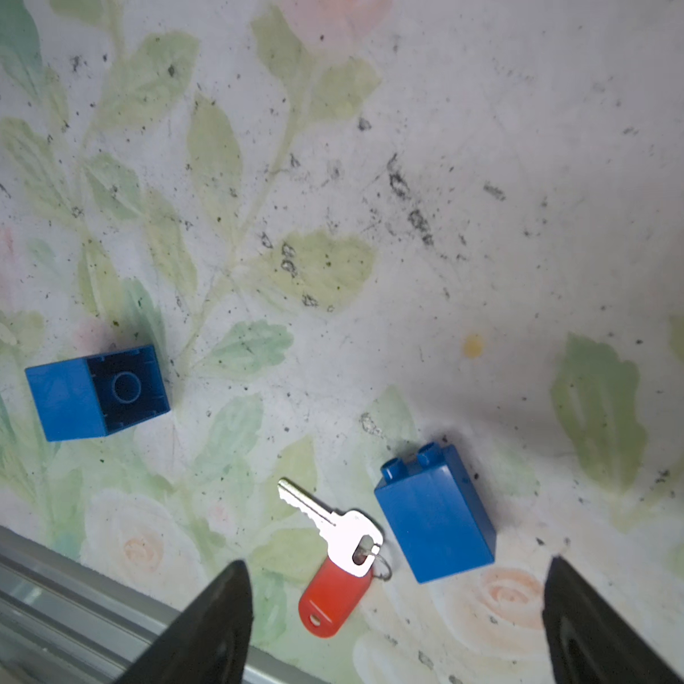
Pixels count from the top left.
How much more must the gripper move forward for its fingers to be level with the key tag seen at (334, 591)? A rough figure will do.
Roughly 5 centimeters.
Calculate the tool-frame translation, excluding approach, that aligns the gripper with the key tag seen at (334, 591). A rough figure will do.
3 centimeters left and 8 centimeters down.
